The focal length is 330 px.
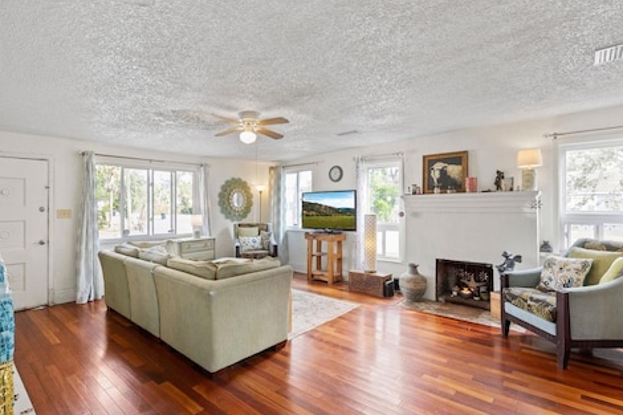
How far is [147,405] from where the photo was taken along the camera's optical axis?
207 cm

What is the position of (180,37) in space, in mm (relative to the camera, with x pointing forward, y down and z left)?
(1807, -990, 769)

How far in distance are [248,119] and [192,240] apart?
3.08m

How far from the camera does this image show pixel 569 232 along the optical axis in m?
4.07

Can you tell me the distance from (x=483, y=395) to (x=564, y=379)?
2.50 feet

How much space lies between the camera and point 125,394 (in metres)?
2.17

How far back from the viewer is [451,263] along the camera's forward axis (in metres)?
4.86

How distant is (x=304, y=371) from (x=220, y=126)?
2791mm

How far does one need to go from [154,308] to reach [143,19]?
2507 mm

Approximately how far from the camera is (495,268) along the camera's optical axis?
4.41m

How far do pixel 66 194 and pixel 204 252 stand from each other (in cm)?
233

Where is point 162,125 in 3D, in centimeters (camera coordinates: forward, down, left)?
(364, -97, 177)

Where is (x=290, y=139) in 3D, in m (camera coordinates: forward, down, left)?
(4.78, -1.00, 0.33)

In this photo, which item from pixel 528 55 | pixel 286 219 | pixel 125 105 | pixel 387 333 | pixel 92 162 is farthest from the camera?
pixel 286 219

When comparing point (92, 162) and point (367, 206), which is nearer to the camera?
point (92, 162)

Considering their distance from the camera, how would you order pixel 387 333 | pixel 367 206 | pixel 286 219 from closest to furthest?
pixel 387 333 → pixel 367 206 → pixel 286 219

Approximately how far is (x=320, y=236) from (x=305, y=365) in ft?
10.2

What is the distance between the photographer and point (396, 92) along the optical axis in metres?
2.95

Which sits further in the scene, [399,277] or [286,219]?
[286,219]

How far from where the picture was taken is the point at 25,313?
3.71m

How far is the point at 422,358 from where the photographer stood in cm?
295

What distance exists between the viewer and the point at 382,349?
10.2 ft
